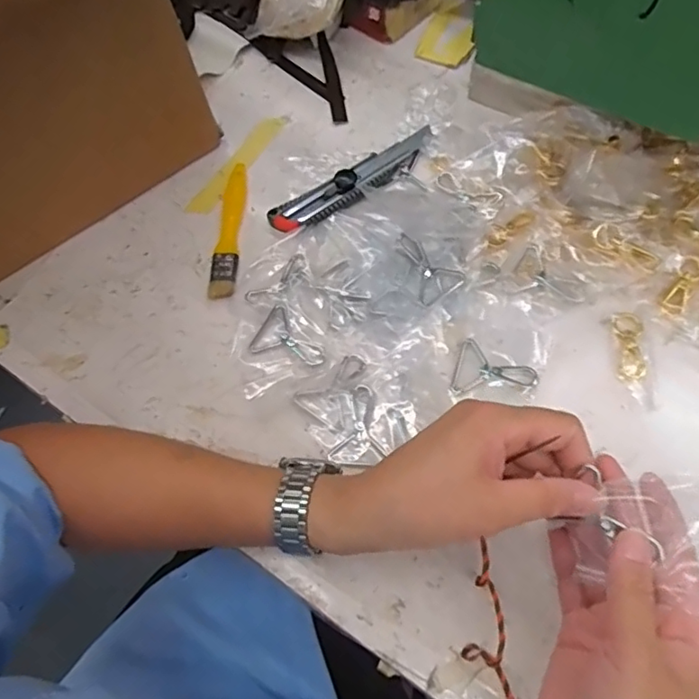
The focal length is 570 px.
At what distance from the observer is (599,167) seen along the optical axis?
1.574ft

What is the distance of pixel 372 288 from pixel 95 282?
0.828 feet

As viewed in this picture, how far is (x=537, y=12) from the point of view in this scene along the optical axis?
32.5 centimetres

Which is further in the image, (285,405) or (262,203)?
(262,203)

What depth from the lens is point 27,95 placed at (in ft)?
1.447

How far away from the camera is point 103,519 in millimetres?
356

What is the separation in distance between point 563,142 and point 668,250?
0.135 m

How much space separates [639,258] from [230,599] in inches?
16.70

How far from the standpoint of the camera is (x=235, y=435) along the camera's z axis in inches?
17.49

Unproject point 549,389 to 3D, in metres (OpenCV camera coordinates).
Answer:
(0.156, 0.031, 0.443)

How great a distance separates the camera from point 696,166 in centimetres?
48.4

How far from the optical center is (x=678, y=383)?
0.435 m

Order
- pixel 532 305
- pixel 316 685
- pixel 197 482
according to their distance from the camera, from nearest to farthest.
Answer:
pixel 197 482 → pixel 316 685 → pixel 532 305

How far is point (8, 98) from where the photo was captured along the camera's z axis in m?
0.427

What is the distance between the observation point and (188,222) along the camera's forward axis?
542mm

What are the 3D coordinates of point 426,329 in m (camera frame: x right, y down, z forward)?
(0.063, -0.017, 0.465)

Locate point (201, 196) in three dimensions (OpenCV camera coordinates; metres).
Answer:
(-0.145, -0.149, 0.554)

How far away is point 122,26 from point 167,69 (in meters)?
0.075

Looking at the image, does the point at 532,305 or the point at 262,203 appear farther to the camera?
the point at 262,203

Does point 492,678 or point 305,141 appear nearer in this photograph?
point 492,678

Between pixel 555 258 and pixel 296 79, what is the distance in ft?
1.119

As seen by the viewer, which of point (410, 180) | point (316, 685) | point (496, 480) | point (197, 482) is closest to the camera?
point (496, 480)

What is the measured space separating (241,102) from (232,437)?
0.356m
